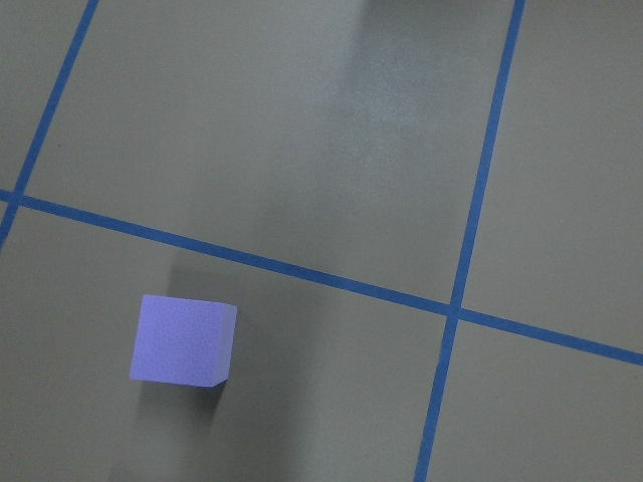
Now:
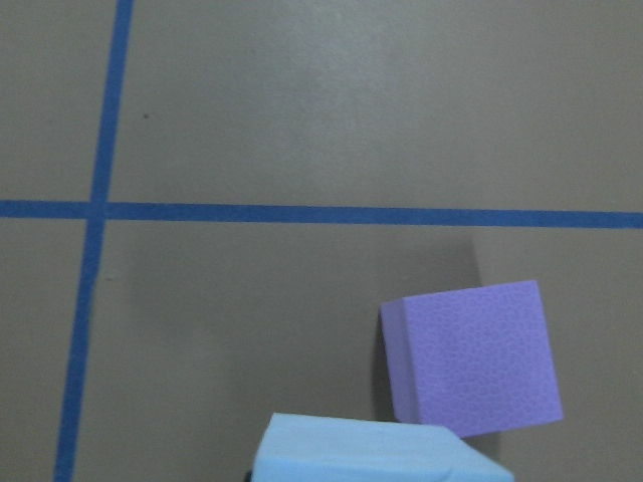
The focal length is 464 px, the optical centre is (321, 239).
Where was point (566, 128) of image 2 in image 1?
[299, 193]
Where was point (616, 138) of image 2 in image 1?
[332, 208]
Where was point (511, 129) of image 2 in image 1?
[261, 185]
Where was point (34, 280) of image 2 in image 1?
out of view
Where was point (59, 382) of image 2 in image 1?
out of view
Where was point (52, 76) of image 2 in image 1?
out of view
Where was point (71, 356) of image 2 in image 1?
out of view
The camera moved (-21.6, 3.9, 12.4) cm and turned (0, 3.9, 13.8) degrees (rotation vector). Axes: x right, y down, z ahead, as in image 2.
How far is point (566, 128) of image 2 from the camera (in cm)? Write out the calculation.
Match in image 1: (299, 193)
Lens distortion: small
With the camera's turn undone = (299, 193) rotated by (0, -3.9, -13.8) degrees = (257, 203)
Parallax in x = 257 - 566 = -309 px
Pixels from centre = 257 - 321 = -64 px
Depth = (focal length * move right - pixels from centre * move ahead) / parallax = (464 * (-21.6) - (-64) * 12.4) / (-309) = (-10022.4 - (-793.6)) / (-309) = -9228.8 / (-309) = 29.9 cm
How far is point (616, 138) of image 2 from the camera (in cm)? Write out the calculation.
Match in image 1: (332, 208)
Lens distortion: small
With the camera's turn undone = (332, 208) rotated by (0, -3.9, -13.8) degrees = (293, 210)
Parallax in x = 293 - 616 = -323 px
Pixels from centre = 293 - 321 = -28 px
Depth = (focal length * move right - pixels from centre * move ahead) / parallax = (464 * (-21.6) - (-28) * 12.4) / (-323) = (-10022.4 - (-347.2)) / (-323) = -9675.2 / (-323) = 30.0 cm
